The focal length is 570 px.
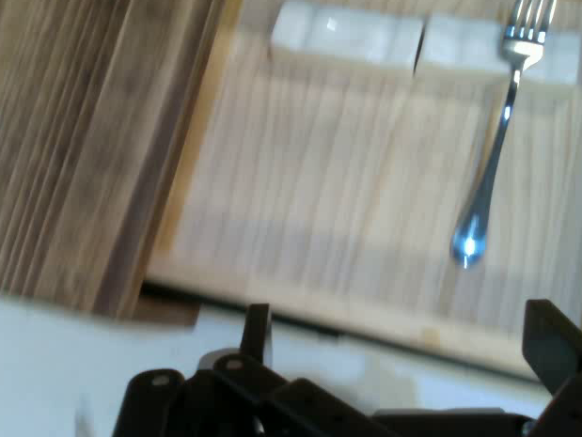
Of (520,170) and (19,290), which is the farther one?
(520,170)

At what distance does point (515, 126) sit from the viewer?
401 millimetres

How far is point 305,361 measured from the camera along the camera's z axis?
0.404 meters

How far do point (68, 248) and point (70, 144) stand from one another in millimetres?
58

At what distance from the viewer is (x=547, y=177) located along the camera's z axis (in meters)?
0.393

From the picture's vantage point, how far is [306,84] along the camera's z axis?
423 millimetres

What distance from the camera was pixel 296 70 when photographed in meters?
0.426

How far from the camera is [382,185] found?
0.403 m

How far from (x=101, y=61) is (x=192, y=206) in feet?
0.413

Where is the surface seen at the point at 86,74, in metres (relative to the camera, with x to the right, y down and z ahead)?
(-0.115, -0.081, 0.323)

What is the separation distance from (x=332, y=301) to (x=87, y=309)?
0.539ft

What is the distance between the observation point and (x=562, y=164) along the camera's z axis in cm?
39.4

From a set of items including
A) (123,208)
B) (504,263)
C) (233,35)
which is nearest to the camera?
(123,208)

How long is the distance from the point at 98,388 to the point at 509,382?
11.38 inches

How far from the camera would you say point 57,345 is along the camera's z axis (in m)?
0.432

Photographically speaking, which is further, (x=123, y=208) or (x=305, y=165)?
(x=305, y=165)

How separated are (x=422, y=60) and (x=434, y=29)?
1.00 inches

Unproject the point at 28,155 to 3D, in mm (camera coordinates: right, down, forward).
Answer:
(-145, -35, 317)

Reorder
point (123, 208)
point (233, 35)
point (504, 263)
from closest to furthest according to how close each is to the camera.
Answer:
point (123, 208) → point (504, 263) → point (233, 35)

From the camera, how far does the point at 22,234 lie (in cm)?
31.1

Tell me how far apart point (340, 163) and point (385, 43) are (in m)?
0.090

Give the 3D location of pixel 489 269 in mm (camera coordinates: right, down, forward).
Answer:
(133, 34, 385)
